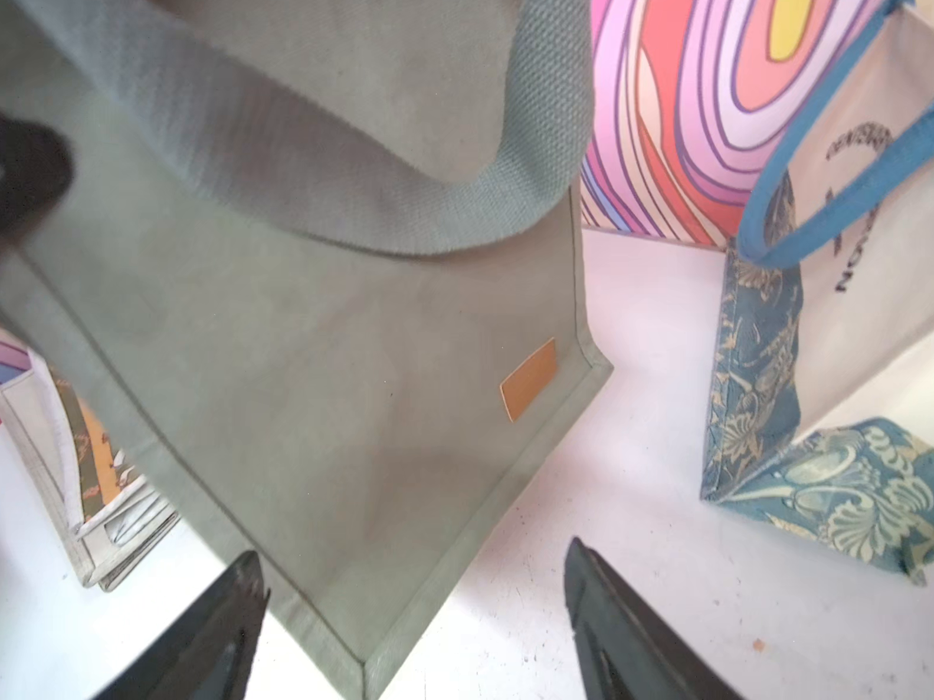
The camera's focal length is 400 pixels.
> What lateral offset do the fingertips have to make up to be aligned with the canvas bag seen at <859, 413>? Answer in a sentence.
Seen from the wrist camera, the canvas bag seen at <859, 413> is offset from the fingertips by 23.8 cm right.
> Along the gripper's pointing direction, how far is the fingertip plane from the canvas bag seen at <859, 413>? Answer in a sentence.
The canvas bag seen at <859, 413> lies ahead of the gripper tips, along the gripper axis, by 11.7 cm.
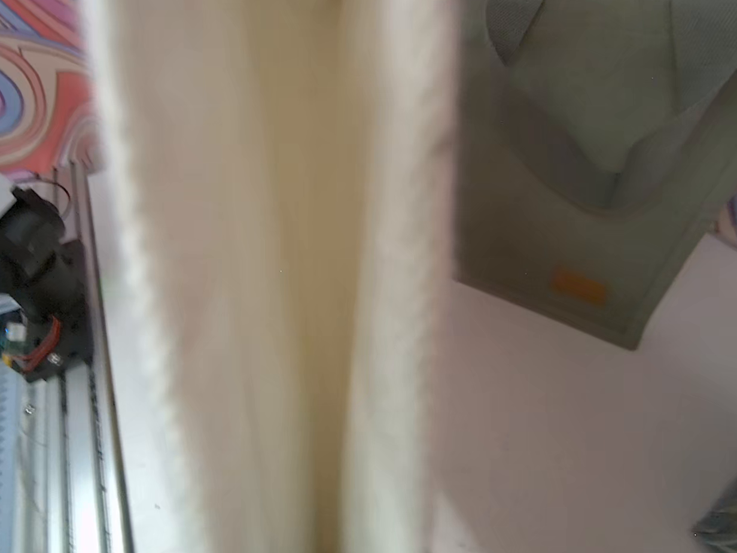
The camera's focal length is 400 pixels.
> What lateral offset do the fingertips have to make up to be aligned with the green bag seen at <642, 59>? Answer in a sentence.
Seen from the wrist camera, the green bag seen at <642, 59> is offset from the fingertips by 23.5 cm right.
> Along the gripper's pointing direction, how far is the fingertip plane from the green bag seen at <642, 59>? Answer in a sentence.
The green bag seen at <642, 59> lies ahead of the gripper tips, along the gripper axis, by 25.6 cm.
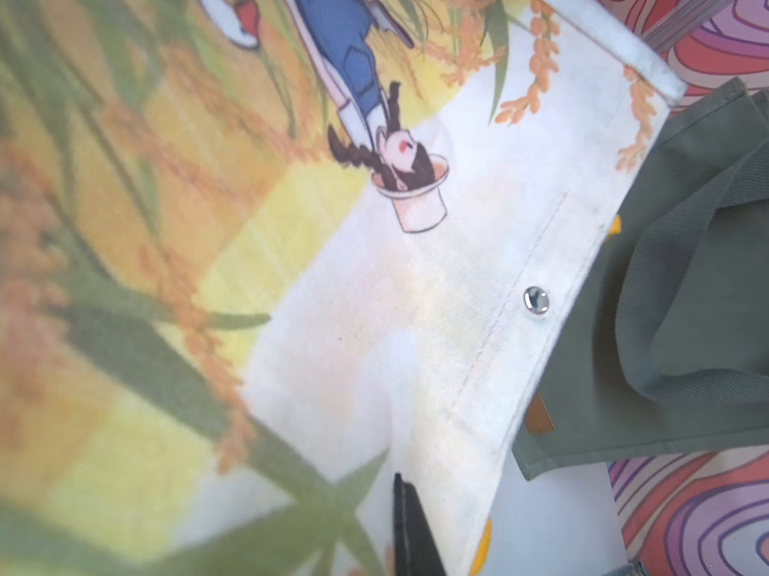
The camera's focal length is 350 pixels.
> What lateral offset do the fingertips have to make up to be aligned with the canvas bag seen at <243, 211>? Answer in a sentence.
Seen from the wrist camera, the canvas bag seen at <243, 211> is offset from the fingertips by 3.6 cm left.
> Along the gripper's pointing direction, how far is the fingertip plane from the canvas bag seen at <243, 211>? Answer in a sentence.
The canvas bag seen at <243, 211> lies ahead of the gripper tips, along the gripper axis, by 2.5 cm.
